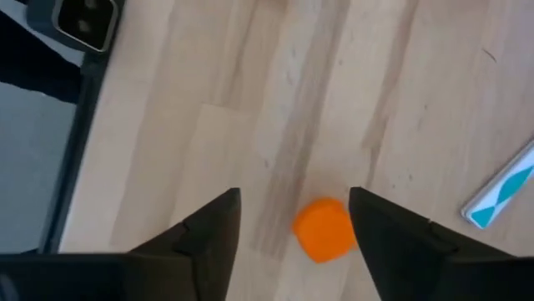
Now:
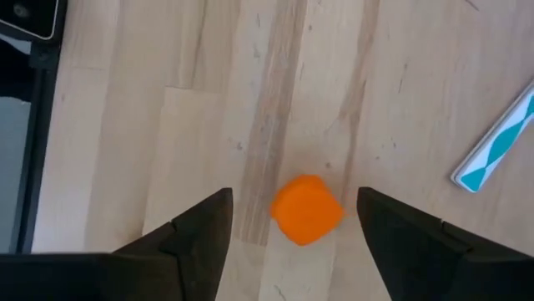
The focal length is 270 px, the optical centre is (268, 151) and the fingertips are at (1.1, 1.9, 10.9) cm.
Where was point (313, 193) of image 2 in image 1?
[334, 216]
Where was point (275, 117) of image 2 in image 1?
[302, 140]
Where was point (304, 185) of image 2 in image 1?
[324, 207]
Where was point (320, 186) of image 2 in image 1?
[339, 209]
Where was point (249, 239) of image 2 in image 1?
[267, 251]
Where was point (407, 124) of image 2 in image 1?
[423, 159]
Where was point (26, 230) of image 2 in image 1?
[57, 225]
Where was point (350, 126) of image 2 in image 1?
[370, 155]
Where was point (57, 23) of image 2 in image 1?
[110, 38]
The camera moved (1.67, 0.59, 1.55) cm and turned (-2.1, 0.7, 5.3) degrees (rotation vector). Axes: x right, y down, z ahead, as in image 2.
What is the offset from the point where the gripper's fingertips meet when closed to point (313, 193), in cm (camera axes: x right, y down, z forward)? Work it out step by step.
Match in image 1: (334, 216)
Lens distortion: small
Without the rotation = (334, 216) rotated by (2.1, -0.7, -5.3) degrees = (335, 199)
Shift in x = 335 − 313 = 22 px
Pixels from centre = 335 − 268 = 67 px
Depth = (focal length × move right − pixels from centre × move ahead) / shift = (270 × 1.67 − 67 × 1.55) / 22 = (450.9 − 103.85) / 22 = 347.05 / 22 = 15.8 cm
Right of the camera = (x − centre x) × depth / focal length = (313 − 268) × 15.8 / 270 = 2.6 cm
Down from the camera = (y − centre y) × depth / focal length = (193 − 151) × 15.8 / 270 = 2.5 cm
Offset = (right, down, depth) − fingertips = (2.6, 2.5, 15.8) − (1.1, 1.9, 10.9) = (1.5, 0.6, 4.9) cm
If I closed now, would that point be between the fingertips? no
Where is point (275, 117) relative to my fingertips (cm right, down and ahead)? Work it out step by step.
Match in image 1: (302, 140)
Lens distortion: small
Without the rotation = (302, 140) rotated by (2.1, -0.7, -5.3) degrees = (297, 127)
Shift in x = 297 − 275 = 22 px
Pixels from centre = 297 − 268 = 29 px
Depth = (focal length × move right − pixels from centre × move ahead) / shift = (270 × 1.67 − 29 × 1.55) / 22 = (450.9 − 44.95) / 22 = 405.95 / 22 = 18.5 cm
Right of the camera = (x − centre x) × depth / focal length = (275 − 268) × 18.5 / 270 = 0.5 cm
Down from the camera = (y − centre y) × depth / focal length = (117 − 151) × 18.5 / 270 = -2.3 cm
Offset = (right, down, depth) − fingertips = (0.5, -2.3, 18.5) − (1.1, 1.9, 10.9) = (-0.6, -4.2, 7.6) cm
If I closed now, would that point be between the fingertips? no
